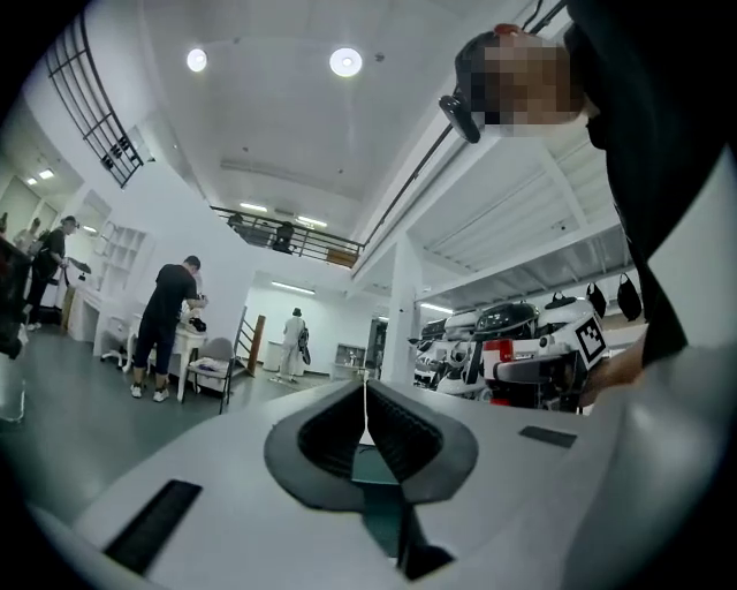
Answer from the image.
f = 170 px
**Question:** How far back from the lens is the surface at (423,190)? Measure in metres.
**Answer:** Its depth is about 1.594 metres.

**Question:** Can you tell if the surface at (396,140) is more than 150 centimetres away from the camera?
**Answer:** Yes.

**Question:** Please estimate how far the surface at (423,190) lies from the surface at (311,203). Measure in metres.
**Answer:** About 5.834 metres, straight-line.

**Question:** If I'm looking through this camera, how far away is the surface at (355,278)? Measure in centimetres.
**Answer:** I'd say 402.4 centimetres.

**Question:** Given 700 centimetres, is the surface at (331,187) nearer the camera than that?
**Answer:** Yes.

